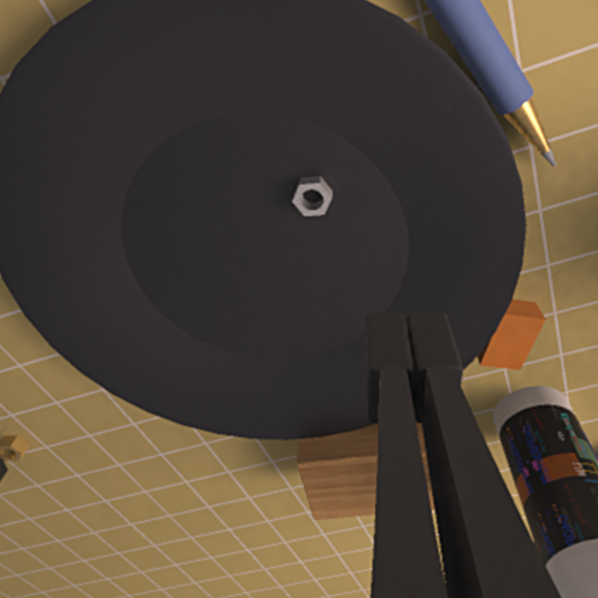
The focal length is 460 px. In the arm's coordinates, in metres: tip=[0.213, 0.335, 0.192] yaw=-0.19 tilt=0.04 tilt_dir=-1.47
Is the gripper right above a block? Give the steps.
Block: pixel (513, 337)
Going straight down, the gripper lands at: (375, 164)
Offset right in the image ≈ 0.079 m
Offset up in the image ≈ -0.097 m
Image right, in the arm's axes = (cos(yaw), sin(yaw)) = (cos(-0.19), sin(-0.19)) = (0.982, -0.189)
Image up, in the arm's axes = (-sin(yaw), cos(yaw)) = (0.189, 0.982)
Move = offset right × image right + offset up × image up = 0.079 × (0.982, -0.189) + (-0.097) × (0.189, 0.982) = (0.059, -0.110) m
New position = tip + move = (0.213, 0.335) + (0.059, -0.110) = (0.272, 0.225) m
Length of the move = √(0.059² + (-0.110)²) = 0.125 m
Lined up (within 0.02 m)? 0.125 ≥ 0.02, so no
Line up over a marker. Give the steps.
Marker: pixel (477, 41)
Going straight down, the gripper lands at: (375, 164)
Offset right in the image ≈ 0.036 m
Offset up in the image ≈ 0.054 m
Image right, in the arm's axes = (cos(yaw), sin(yaw)) = (cos(-0.19), sin(-0.19)) = (0.982, -0.189)
Image up, in the arm's axes = (-sin(yaw), cos(yaw)) = (0.189, 0.982)
Move = offset right × image right + offset up × image up = 0.036 × (0.982, -0.189) + 0.054 × (0.189, 0.982) = (0.046, 0.046) m
New position = tip + move = (0.213, 0.335) + (0.046, 0.046) = (0.259, 0.381) m
Length of the move = √(0.046² + 0.046²) = 0.065 m
Already lined up (within 0.02 m)? 0.065 ≥ 0.02, so no
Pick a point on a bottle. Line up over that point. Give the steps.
Bottle: pixel (581, 524)
Going straight down, the gripper lands at: (375, 164)
Offset right in the image ≈ 0.100 m
Offset up in the image ≈ -0.154 m
Image right, in the arm's axes = (cos(yaw), sin(yaw)) = (cos(-0.19), sin(-0.19)) = (0.982, -0.189)
Image up, in the arm's axes = (-sin(yaw), cos(yaw)) = (0.189, 0.982)
Move = offset right × image right + offset up × image up = 0.100 × (0.982, -0.189) + (-0.154) × (0.189, 0.982) = (0.069, -0.170) m
New position = tip + move = (0.213, 0.335) + (0.069, -0.170) = (0.282, 0.165) m
Length of the move = √(0.069² + (-0.170)²) = 0.183 m
Already lined up (within 0.02 m)? 0.183 ≥ 0.02, so no
